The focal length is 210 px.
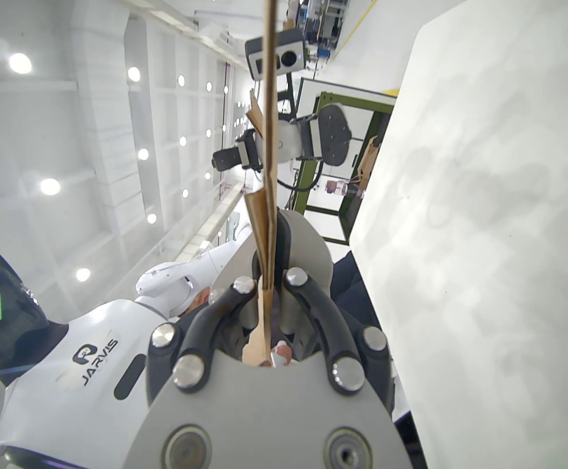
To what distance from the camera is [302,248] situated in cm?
10.3

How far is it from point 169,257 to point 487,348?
21.399 ft

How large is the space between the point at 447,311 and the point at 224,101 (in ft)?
27.164

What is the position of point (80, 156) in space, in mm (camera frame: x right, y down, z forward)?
(-3567, -1207, 3609)

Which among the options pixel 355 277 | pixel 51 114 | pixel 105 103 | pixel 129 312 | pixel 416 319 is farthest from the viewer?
pixel 105 103

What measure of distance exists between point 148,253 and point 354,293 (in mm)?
5640

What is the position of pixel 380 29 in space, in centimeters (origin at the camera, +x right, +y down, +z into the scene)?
(124.3, -235.0, 237.8)

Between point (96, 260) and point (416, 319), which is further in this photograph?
point (96, 260)

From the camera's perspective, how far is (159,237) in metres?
5.516

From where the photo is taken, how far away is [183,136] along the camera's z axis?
565.0 cm

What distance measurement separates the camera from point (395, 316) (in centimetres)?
39.3

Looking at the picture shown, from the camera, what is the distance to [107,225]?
14.237 feet

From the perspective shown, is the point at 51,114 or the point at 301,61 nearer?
the point at 301,61

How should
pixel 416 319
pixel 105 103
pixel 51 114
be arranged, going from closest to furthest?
pixel 416 319 < pixel 51 114 < pixel 105 103

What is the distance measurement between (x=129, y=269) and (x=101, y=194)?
1738 millimetres

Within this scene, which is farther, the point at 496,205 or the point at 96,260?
the point at 96,260

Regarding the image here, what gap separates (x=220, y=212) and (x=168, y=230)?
1.755 metres

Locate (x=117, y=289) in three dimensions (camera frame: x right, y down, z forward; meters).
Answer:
(-3.503, 1.437, 4.445)

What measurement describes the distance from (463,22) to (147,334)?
0.763m

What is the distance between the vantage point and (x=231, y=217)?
6878mm

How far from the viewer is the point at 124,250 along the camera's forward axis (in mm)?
4547

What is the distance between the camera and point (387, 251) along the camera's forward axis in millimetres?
461

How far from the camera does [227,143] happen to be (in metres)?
7.437
